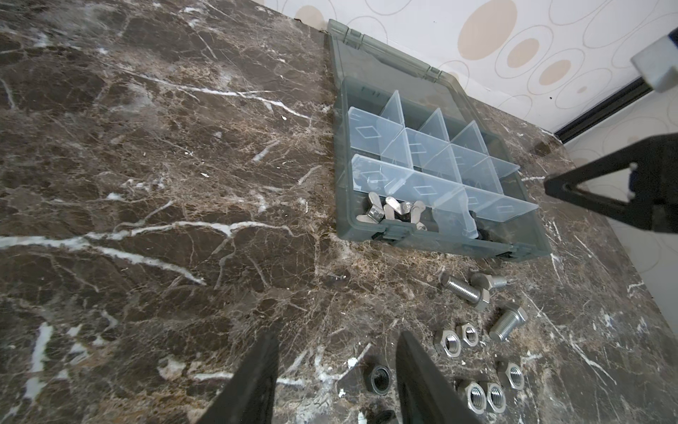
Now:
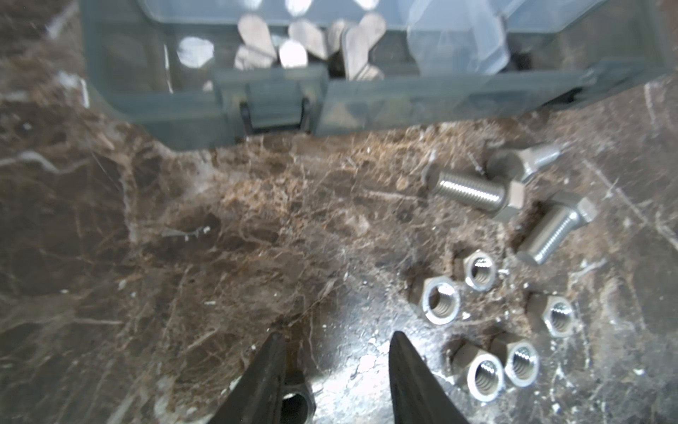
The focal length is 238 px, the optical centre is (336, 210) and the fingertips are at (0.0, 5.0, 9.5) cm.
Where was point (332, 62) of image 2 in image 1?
[403, 216]
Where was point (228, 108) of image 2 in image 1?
[380, 230]
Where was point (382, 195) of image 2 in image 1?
[420, 282]
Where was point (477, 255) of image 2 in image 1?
[468, 325]
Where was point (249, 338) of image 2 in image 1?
[358, 338]
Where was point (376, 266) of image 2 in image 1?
[417, 319]
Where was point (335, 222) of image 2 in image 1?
[398, 289]
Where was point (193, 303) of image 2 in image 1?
[336, 311]
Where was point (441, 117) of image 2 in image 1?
[447, 250]
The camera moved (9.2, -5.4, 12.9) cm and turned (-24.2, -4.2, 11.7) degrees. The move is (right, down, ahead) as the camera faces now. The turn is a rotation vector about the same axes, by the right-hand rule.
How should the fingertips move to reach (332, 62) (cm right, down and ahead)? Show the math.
Same point in image 1: (403, 216)
Lens distortion: small
Without the rotation = (403, 216) rotated by (24.2, 4.2, -11.7) degrees = (419, 91)
Parallax in x = 419 - 332 = 87 px
Pixels from centre = 419 - 336 = 83 px
Depth = (focal length * move right - pixels from centre * move ahead) / parallax = (238 * 9.2 - 83 * 12.9) / 87 = (2189.6 - 1070.7) / 87 = 1118.9 / 87 = 12.9 cm
Right of the camera ≈ -0.2 cm
Down from the camera ≈ -7.5 cm
Offset = (right, down, depth) - fingertips = (-0.2, -7.5, 12.9) - (0.0, 5.0, 9.5) = (-0.2, -12.5, 3.4) cm
Between the fingers? no
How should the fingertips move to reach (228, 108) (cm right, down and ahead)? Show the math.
Same point in image 1: (380, 230)
Lens distortion: small
Without the rotation = (380, 230) rotated by (24.2, 4.2, -11.7) degrees = (394, 114)
Parallax in x = 394 - 228 = 166 px
Pixels from centre = 394 - 336 = 58 px
Depth = (focal length * move right - pixels from centre * move ahead) / parallax = (238 * 9.2 - 58 * 12.9) / 166 = (2189.6 - 748.2) / 166 = 1441.4 / 166 = 8.7 cm
Right of the camera ≈ -3.9 cm
Down from the camera ≈ -3.5 cm
Offset = (right, down, depth) - fingertips = (-3.9, -3.5, 8.7) - (0.0, 5.0, 9.5) = (-3.9, -8.5, -0.8) cm
Between the fingers? no
